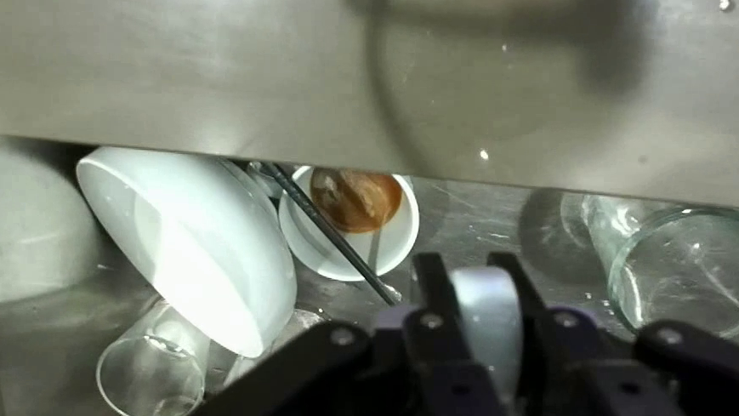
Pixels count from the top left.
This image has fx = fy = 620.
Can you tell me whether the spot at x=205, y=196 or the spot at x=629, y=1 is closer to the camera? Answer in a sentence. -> Out of the spot at x=205, y=196 and the spot at x=629, y=1, closest to the camera is the spot at x=629, y=1.
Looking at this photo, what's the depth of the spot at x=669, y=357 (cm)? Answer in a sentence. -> The camera sees the spot at x=669, y=357 at a depth of 11.5 cm.
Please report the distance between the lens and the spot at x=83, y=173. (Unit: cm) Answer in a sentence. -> The distance from the camera to the spot at x=83, y=173 is 38.5 cm.
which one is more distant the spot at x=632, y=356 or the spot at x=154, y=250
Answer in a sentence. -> Between the spot at x=632, y=356 and the spot at x=154, y=250, the one lying at greater depth is the spot at x=154, y=250.
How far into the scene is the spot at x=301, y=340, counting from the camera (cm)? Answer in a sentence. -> From the viewpoint of this photo, the spot at x=301, y=340 is 12.0 cm away.
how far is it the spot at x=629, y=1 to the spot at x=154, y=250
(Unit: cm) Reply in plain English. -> Straight-line distance, the spot at x=629, y=1 to the spot at x=154, y=250: 33.1 cm.
